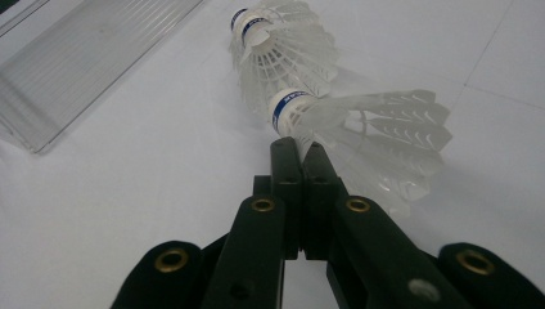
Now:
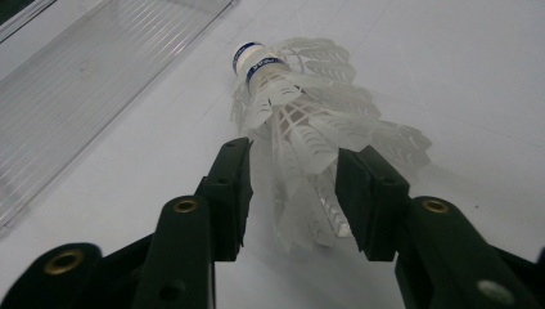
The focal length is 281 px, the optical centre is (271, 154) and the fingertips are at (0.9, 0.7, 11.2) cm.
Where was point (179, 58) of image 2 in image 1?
[183, 21]
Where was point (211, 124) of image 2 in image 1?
[209, 69]
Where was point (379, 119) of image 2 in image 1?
[335, 61]
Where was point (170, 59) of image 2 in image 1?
[175, 23]
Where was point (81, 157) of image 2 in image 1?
[105, 95]
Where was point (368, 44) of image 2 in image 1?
[332, 8]
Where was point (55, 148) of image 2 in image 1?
[83, 89]
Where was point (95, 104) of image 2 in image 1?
[114, 57]
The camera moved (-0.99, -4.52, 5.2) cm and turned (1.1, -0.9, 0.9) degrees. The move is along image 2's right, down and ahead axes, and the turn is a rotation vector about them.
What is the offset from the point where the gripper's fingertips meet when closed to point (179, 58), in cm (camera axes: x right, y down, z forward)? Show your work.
Same point in image 1: (183, 21)
Lens distortion: small
Corrected for the turn = (183, 21) rotated by (-1.1, 0.9, -0.9) degrees = (187, 30)
Parallax in y = 30 - 58 = -28 px
Pixels from centre = 30 - 154 = -124 px
Depth = (focal length · move down - pixels from centre · move ahead) / parallax = (281 · (-4.52) - (-124) · 5.2) / (-28) = (-1270.12 - (-644.8)) / (-28) = -625.32 / (-28) = 22.3 cm
Right of the camera = (x - centre x) · depth / focal length = (179 - 271) · 22.3 / 281 = -7.3 cm
Down from the camera = (y - centre y) · depth / focal length = (58 - 154) · 22.3 / 281 = -7.6 cm
Offset = (right, down, depth) - fingertips = (-7.3, -7.6, 22.3) - (0.9, 0.7, 11.2) = (-8.2, -8.3, 11.1) cm
Between the fingers? no
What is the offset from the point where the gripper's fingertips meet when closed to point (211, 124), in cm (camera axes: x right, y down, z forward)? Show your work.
Same point in image 1: (209, 69)
Lens distortion: small
Corrected for the turn = (209, 69) rotated by (-1.1, 0.9, -0.9) degrees = (213, 76)
Parallax in y = 76 - 124 = -48 px
Pixels from centre = 76 - 154 = -78 px
Depth = (focal length · move down - pixels from centre · move ahead) / parallax = (281 · (-4.52) - (-78) · 5.2) / (-48) = (-1270.12 - (-405.6)) / (-48) = -864.52 / (-48) = 18.0 cm
Right of the camera = (x - centre x) · depth / focal length = (211 - 271) · 18.0 / 281 = -3.8 cm
Down from the camera = (y - centre y) · depth / focal length = (124 - 154) · 18.0 / 281 = -1.9 cm
Offset = (right, down, depth) - fingertips = (-3.8, -1.9, 18.0) - (0.9, 0.7, 11.2) = (-4.7, -2.6, 6.8) cm
Between the fingers? no
